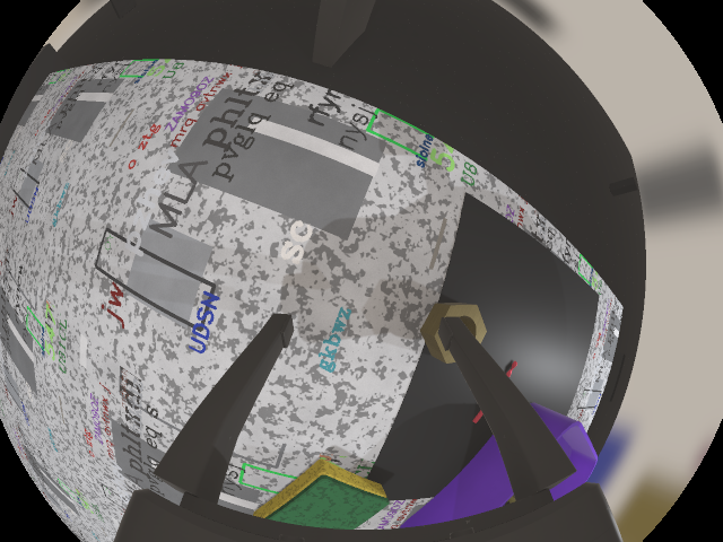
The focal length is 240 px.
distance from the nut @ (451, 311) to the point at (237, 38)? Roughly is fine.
Approximately 1617mm
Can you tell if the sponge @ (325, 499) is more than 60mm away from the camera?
Yes
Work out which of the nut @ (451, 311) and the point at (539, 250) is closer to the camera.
The nut @ (451, 311)
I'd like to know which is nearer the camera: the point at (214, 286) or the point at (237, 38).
The point at (214, 286)
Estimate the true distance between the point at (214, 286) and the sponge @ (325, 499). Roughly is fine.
Approximately 165mm
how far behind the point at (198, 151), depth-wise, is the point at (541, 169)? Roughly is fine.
Approximately 1044mm
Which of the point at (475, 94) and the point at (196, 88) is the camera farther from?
The point at (475, 94)
